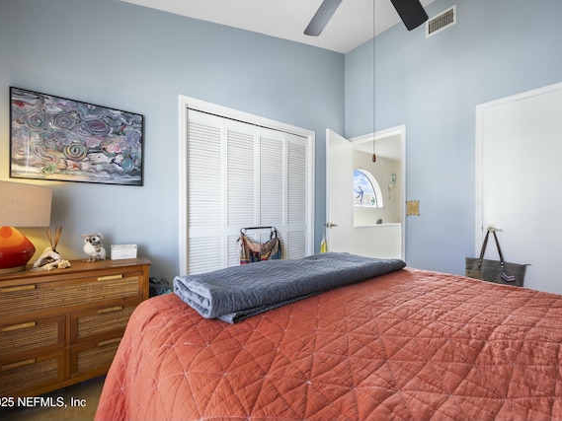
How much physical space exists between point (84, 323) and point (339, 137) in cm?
298

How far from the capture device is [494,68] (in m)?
2.33

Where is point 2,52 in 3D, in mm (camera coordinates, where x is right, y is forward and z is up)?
(-1822, 1866, 1038)

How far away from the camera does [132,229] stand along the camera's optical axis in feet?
7.46

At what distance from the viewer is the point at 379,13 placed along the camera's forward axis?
2822 millimetres

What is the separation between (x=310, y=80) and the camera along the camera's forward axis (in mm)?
3391

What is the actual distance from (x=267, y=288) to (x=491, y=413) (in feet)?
2.37

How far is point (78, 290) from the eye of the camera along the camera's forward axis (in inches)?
68.3

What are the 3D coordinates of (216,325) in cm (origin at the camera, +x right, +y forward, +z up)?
(-21, 91, -38)

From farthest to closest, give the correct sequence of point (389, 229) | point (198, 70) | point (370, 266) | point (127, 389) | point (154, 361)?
point (389, 229) → point (198, 70) → point (370, 266) → point (127, 389) → point (154, 361)

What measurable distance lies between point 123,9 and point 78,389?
9.34 feet

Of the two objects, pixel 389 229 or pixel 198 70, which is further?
pixel 389 229

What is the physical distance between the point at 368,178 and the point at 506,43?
3937mm

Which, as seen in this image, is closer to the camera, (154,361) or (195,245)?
(154,361)

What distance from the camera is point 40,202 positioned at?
171 centimetres

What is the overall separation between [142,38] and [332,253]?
2.35 metres

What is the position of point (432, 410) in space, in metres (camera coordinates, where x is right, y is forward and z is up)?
(0.29, 0.51, -0.39)

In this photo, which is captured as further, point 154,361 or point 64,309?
point 64,309

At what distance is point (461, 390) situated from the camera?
1.85 ft

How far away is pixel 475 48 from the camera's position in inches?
96.1

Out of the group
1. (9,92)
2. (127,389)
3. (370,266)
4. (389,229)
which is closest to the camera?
(127,389)

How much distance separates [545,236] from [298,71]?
2964 mm

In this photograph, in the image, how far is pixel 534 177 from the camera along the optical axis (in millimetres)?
2114
